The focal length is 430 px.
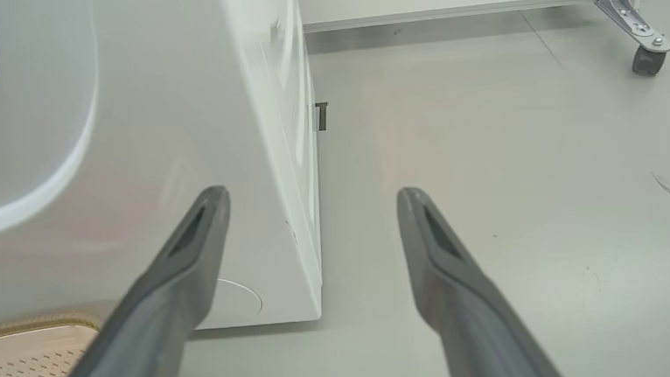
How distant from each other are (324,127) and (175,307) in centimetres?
65.9

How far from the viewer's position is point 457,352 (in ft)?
0.261

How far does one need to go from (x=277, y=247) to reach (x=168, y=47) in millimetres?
186

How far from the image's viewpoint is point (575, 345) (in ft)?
1.424

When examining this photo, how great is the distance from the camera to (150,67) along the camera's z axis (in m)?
0.233

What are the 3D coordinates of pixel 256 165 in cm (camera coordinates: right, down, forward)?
(-5.4, -1.6, 28.9)

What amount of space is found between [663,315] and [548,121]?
322 mm

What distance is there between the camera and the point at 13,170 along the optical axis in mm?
291

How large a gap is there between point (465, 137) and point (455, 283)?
61.6 cm

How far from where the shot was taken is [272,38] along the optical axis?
1.134 ft

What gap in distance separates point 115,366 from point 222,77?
205 millimetres

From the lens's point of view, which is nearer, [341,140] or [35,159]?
[35,159]

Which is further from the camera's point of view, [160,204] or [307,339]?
[307,339]

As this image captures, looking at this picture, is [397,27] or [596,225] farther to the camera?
[397,27]

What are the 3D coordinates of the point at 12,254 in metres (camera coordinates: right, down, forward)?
(-0.268, 0.055, 0.329)

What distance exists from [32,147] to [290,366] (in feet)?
1.040

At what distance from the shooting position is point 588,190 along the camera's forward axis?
1.875 feet

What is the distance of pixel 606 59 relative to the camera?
0.768 m

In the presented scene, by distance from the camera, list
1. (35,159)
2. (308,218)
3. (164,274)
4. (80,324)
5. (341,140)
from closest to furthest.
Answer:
(164,274), (35,159), (80,324), (308,218), (341,140)

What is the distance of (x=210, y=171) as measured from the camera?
0.950 feet

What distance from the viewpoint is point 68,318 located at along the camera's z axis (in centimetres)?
35.0

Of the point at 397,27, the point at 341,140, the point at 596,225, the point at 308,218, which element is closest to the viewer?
the point at 308,218

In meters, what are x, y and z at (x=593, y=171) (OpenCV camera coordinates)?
(0.340, -0.024, 0.594)
